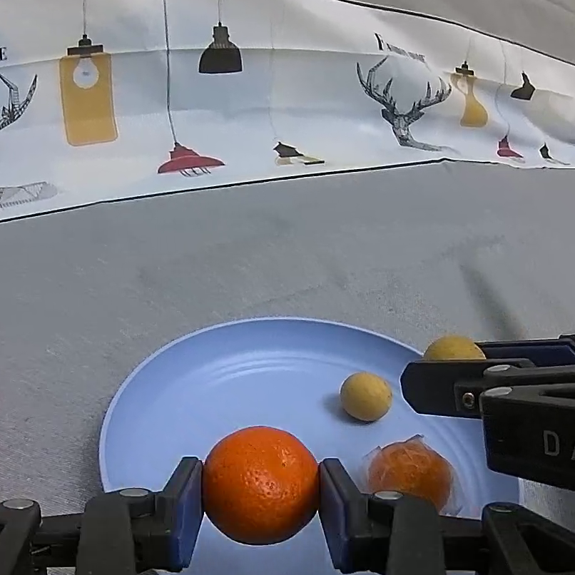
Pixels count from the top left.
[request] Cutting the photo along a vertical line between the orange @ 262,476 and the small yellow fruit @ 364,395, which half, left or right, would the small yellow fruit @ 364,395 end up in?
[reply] Right
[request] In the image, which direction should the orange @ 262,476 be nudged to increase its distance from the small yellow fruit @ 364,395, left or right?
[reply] Left
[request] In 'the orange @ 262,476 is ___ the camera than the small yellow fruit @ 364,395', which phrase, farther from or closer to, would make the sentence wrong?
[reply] Farther from
